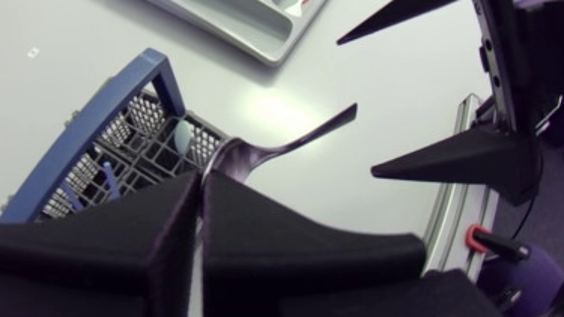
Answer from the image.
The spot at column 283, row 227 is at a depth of 60 mm.
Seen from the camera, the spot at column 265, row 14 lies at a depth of 469 mm.
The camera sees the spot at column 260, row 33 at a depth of 480 mm.
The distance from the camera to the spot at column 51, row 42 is 412 mm.
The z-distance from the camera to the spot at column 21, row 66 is 389 mm.
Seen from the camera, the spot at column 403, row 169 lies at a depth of 167 mm.
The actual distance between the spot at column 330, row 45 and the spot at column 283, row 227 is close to 479 mm.
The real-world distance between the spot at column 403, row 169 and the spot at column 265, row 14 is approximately 381 mm.
